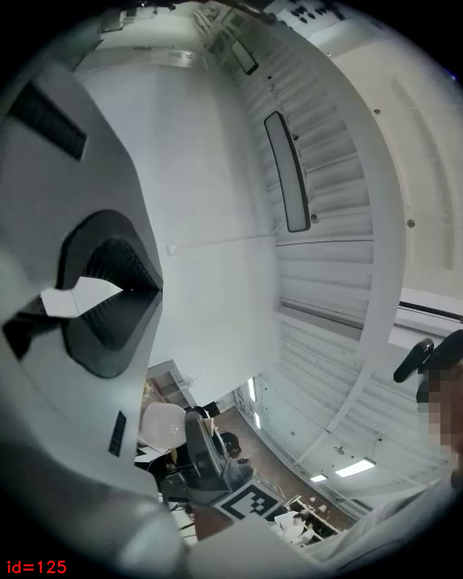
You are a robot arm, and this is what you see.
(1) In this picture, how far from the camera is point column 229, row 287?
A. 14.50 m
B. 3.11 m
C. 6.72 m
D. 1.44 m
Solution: D.
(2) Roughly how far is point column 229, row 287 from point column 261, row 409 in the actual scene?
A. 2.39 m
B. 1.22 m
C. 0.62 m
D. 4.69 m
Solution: D.
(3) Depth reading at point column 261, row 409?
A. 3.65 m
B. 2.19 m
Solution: A.
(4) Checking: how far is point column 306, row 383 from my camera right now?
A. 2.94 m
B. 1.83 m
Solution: B.
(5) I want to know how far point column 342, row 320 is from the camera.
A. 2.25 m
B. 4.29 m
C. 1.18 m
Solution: C.
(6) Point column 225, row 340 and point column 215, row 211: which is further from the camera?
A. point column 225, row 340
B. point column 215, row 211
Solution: A.
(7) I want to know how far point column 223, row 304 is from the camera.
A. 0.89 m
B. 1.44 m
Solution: B.
